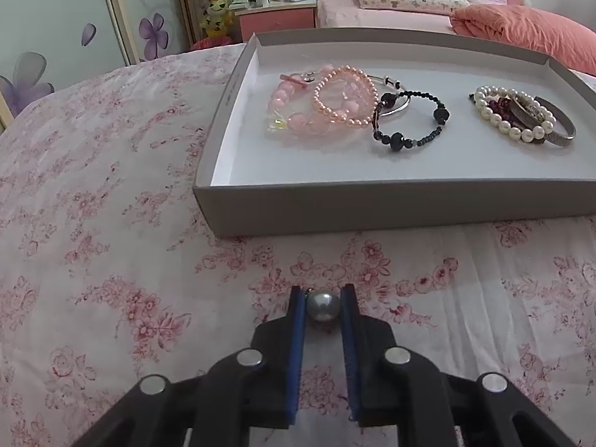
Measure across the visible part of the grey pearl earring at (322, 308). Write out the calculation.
Real size: about 1.3 cm
Endpoints: (322, 323), (323, 290)
Size in pixels = sqrt((323 - 322)^2 + (323 - 290)^2) = 33 px
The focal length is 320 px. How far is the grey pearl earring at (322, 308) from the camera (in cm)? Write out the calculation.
Distance = focal length * real size / size in pixels = 320 * 1.3 / 33 = 12.6 cm
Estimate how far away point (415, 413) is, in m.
0.06
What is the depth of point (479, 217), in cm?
14.2
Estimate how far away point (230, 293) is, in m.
0.13
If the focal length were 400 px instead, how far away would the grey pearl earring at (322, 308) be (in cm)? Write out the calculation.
Distance = focal length * real size / size in pixels = 400 * 1.3 / 33 = 15.8 cm
